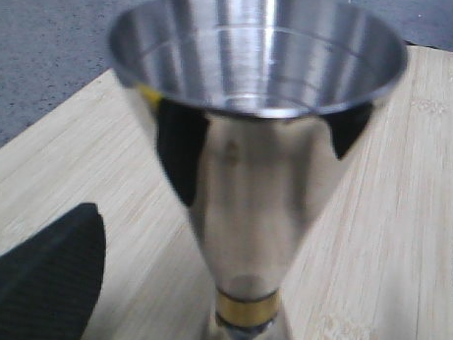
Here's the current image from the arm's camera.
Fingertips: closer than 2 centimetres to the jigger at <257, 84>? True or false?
false

